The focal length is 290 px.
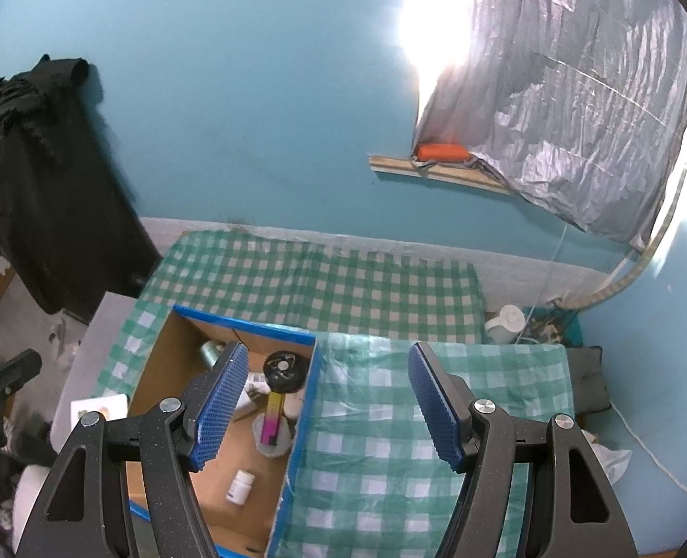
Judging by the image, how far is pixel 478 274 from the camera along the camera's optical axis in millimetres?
1067

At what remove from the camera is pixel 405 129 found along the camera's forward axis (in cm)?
67.6

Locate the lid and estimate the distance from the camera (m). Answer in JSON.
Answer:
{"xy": [285, 367], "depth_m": 0.392}

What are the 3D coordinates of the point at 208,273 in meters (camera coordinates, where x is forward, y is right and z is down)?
(0.991, -0.491, -0.018)

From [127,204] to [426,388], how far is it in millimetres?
1370

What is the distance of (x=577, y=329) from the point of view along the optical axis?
1087 mm

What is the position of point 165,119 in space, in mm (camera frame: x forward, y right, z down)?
(702, -557, -502)

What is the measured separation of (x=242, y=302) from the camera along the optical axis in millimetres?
927

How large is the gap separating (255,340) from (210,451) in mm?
353

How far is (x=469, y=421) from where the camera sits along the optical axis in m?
0.073

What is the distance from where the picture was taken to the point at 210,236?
3.506ft

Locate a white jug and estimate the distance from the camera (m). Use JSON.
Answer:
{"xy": [509, 324], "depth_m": 0.994}

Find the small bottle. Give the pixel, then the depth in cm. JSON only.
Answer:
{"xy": [241, 487], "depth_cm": 31.1}

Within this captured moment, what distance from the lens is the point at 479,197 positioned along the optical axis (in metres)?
0.795

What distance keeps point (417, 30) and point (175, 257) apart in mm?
1098

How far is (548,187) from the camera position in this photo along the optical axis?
0.652 meters

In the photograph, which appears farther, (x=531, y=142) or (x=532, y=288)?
(x=532, y=288)

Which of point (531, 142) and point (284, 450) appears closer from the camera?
point (284, 450)

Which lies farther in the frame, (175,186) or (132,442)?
(175,186)

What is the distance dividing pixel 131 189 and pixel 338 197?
0.877 metres
